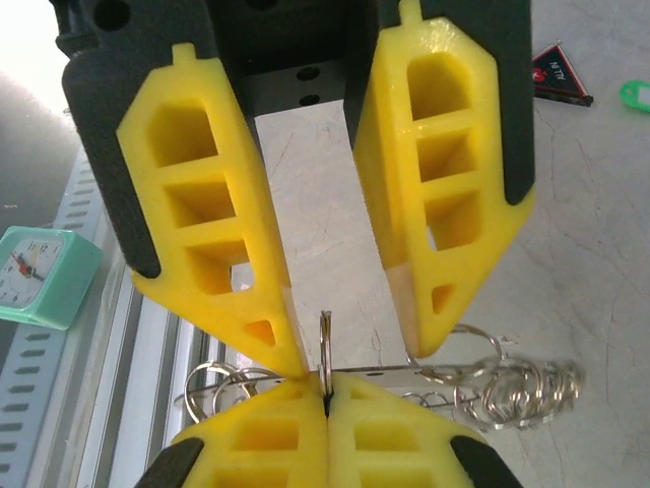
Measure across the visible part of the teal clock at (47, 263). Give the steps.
Physical size ≈ 6.3 cm
Edges: (37, 325), (54, 230)
Apparent size = √((54 − 37)² + (325 − 230)²) = 97 px
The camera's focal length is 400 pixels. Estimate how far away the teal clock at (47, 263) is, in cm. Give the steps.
Depth = focal length × physical size / apparent size = 400 × 6.3 / 97 = 26.0 cm
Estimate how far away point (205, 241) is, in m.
0.072
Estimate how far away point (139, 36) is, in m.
0.066
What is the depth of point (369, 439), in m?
0.072
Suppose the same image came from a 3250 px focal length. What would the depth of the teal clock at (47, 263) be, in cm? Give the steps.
Depth = focal length × physical size / apparent size = 3250 × 6.3 / 97 = 211.1 cm
